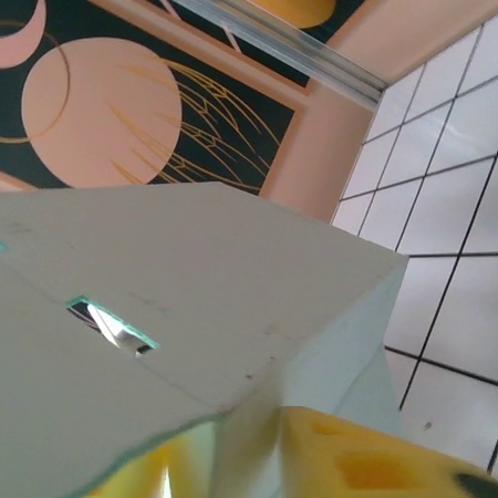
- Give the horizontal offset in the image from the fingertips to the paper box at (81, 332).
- For the fingers to line up with the paper box at (81, 332), the hand should shift 24 mm left.
